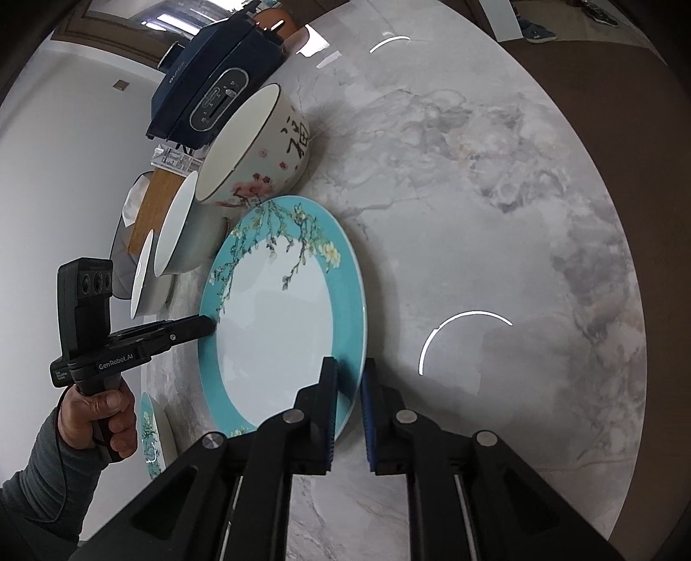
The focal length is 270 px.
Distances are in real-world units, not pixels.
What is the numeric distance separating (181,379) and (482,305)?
0.34m

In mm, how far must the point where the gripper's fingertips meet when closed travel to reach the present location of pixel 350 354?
12

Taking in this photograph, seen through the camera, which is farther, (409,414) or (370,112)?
(370,112)

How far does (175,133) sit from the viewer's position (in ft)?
1.21

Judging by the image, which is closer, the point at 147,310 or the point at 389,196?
the point at 389,196

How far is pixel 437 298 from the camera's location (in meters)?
0.12

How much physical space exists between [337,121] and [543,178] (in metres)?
0.17

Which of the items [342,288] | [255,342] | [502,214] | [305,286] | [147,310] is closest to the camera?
[502,214]

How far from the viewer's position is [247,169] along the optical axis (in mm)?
144

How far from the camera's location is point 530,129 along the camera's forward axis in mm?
93

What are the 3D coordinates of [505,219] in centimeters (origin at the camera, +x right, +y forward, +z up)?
(7.1, 10.0, 3.6)

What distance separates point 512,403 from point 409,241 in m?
0.09

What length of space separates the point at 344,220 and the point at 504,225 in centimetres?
9.4

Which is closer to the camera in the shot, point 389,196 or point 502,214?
point 502,214

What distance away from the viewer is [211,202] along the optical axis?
6.47 inches

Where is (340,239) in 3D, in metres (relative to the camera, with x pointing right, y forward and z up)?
(-0.003, 0.137, 0.032)

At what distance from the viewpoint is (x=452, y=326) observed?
0.11 m

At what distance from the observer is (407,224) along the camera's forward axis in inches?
5.16

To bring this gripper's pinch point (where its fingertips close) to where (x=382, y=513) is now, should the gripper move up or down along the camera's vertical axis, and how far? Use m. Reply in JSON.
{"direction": "down", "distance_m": 0.076}

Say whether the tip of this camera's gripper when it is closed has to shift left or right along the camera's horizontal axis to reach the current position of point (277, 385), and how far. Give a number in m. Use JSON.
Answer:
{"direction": "left", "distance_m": 0.047}

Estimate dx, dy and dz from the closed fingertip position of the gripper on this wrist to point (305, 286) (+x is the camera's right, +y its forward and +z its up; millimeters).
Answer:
(-26, 31, 44)

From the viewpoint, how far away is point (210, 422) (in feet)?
0.72

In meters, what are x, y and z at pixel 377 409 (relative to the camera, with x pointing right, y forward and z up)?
(0.011, 0.087, -0.039)

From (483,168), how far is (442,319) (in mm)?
79

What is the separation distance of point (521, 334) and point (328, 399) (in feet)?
0.26

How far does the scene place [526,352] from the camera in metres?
0.09

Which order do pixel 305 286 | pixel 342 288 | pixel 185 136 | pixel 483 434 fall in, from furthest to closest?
1. pixel 185 136
2. pixel 305 286
3. pixel 342 288
4. pixel 483 434
